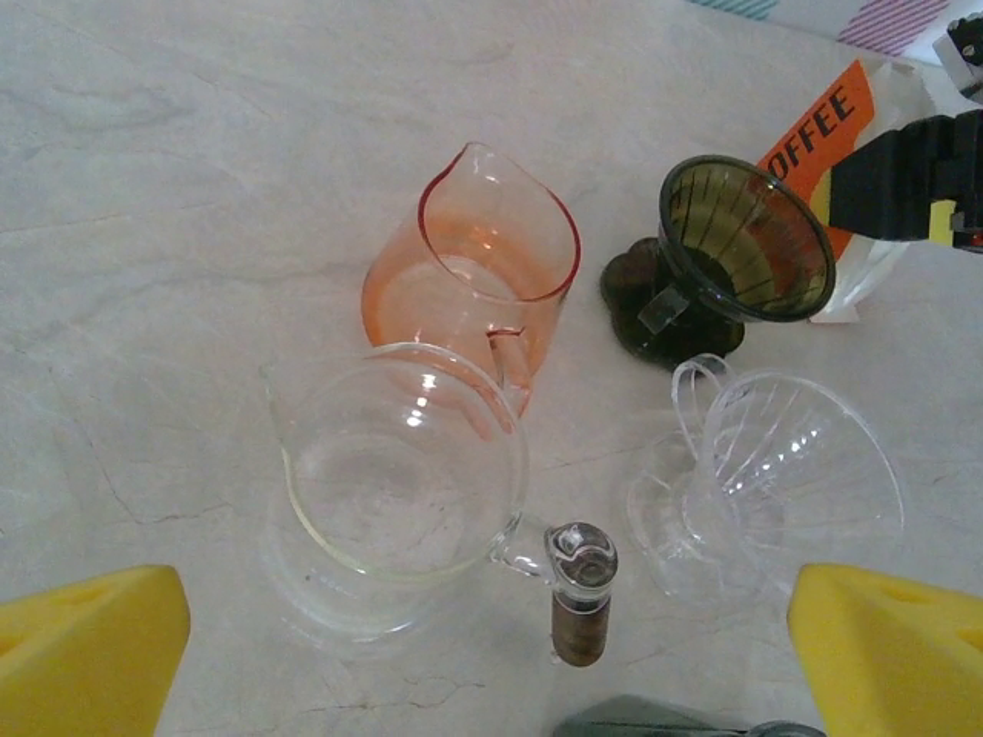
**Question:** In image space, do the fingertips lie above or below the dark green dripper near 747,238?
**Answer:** below

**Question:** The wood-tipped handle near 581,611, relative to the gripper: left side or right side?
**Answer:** right

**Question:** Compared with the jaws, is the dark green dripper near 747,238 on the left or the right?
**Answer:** right

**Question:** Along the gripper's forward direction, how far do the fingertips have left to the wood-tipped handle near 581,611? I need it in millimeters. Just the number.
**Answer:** 77

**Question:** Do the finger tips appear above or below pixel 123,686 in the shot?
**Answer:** above

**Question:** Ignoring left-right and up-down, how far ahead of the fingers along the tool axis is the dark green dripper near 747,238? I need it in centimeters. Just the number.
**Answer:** 28.5

